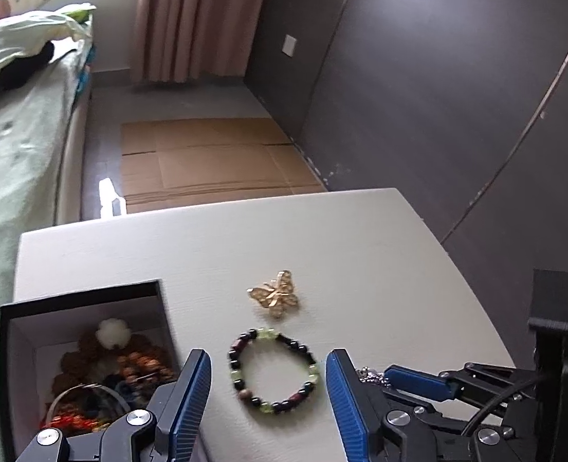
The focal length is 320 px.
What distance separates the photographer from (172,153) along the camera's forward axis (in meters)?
1.074

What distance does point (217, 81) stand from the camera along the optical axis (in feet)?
5.348

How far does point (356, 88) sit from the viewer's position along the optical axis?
0.921m

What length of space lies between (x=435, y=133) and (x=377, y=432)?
2.579 ft

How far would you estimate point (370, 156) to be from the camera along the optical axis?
0.923 meters

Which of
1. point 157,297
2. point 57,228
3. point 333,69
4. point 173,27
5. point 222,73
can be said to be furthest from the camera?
point 222,73

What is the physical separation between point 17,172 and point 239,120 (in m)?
1.153

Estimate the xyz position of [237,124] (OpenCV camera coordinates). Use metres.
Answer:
(-0.197, -0.471, 1.322)

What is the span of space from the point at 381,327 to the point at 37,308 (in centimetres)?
25.6

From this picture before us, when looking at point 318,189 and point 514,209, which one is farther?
point 318,189

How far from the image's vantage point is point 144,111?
4.086ft

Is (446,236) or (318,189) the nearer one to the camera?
(446,236)

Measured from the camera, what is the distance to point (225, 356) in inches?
8.01

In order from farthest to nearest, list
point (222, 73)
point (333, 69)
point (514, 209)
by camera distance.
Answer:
point (222, 73), point (333, 69), point (514, 209)

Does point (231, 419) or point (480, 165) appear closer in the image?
point (231, 419)

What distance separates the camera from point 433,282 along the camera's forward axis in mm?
308

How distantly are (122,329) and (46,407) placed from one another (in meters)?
0.083

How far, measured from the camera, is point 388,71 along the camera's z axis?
79.2 cm

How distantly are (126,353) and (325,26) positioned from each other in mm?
1202

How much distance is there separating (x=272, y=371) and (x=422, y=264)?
0.207 meters

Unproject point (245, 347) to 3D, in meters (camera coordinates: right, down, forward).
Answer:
(-0.027, 0.082, 0.213)

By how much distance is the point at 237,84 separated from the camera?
5.434 ft

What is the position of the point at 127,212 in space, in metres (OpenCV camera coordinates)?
(-0.449, -0.064, 0.838)
